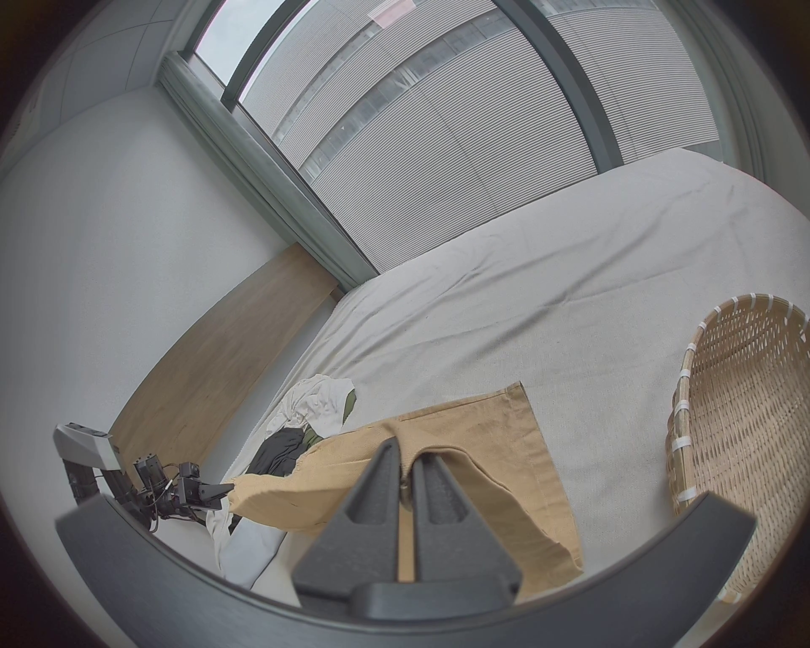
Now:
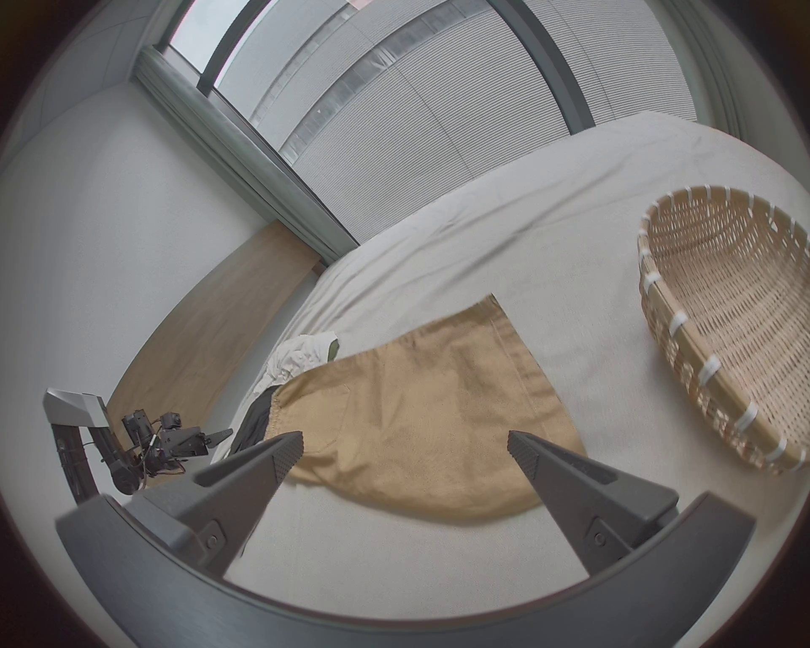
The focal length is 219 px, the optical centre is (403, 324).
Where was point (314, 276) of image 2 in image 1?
[332, 302]
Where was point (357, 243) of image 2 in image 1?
[376, 272]
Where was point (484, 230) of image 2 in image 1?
[513, 292]
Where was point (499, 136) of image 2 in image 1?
[526, 171]
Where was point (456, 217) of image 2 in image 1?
[481, 265]
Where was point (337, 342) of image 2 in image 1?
[354, 393]
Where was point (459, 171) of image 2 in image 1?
[483, 205]
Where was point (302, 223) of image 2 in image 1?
[322, 248]
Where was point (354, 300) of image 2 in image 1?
[373, 345]
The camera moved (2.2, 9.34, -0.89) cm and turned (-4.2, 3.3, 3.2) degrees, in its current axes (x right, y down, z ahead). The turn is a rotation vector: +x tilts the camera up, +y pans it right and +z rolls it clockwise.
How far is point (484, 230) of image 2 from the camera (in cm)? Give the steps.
In image 1: (513, 292)
Lens distortion: too large to triangulate
Depth by eye ~ 44.1 cm
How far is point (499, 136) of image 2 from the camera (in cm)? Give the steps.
In image 1: (526, 171)
Lens distortion: too large to triangulate
Depth by eye ~ 76.0 cm
